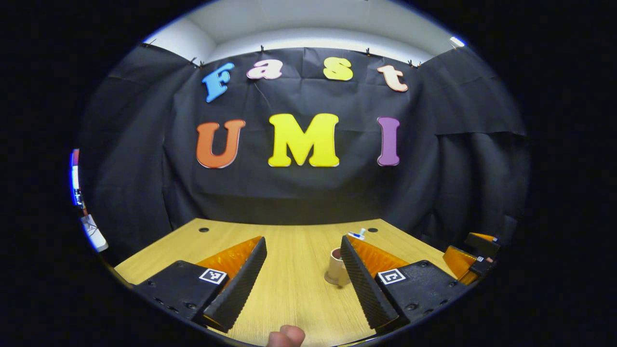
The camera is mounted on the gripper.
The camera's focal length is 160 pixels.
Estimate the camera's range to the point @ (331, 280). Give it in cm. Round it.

about 27cm

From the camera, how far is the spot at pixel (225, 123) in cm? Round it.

about 47cm

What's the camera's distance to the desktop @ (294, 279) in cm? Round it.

about 29cm

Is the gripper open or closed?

It is open.

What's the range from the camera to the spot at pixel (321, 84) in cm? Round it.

about 48cm

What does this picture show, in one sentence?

A fisheye view shows a two-fingered gripper over a wooden table, with colourful letters on a dark curtain behind it.

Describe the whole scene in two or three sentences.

A black and orange gripper reaches over a light wooden table, where a small brownish cup-like object stands near its right finger. Behind the table hangs a black curtain with colourful letters spelling "Fast UMI". The fisheye lens leaves a black border around the view.

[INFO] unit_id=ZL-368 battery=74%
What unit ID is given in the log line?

ZL-368

